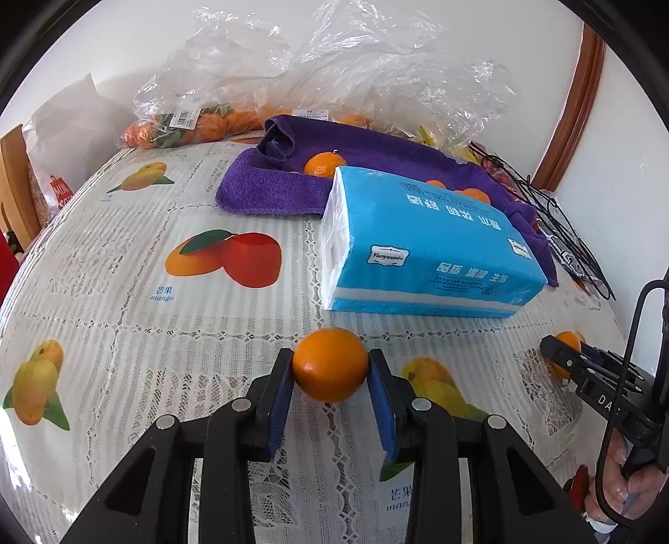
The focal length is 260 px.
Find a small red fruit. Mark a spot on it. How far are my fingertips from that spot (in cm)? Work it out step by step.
Where the fingertips would meet: pixel (329, 357), depth: about 13.1 cm
Small red fruit: pixel (251, 255), depth: about 16.9 cm
Forward = object depth - fingertip depth = 16.9 - 13.1 = 3.8 cm
Right of the fingertips: about -5.3 cm
Down from the fingertips: about -5.9 cm
Total distance = sqrt(forward^2 + right^2 + down^2) = sqrt(3.8^2 + (-5.3)^2 + (-5.9)^2) = 8.8 cm
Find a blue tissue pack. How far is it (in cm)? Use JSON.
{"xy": [402, 244], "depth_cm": 11.6}
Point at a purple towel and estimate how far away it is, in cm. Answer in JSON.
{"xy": [263, 182], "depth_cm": 17.8}
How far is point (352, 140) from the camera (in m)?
0.327
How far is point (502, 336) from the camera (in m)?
0.168
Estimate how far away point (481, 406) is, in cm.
12.6
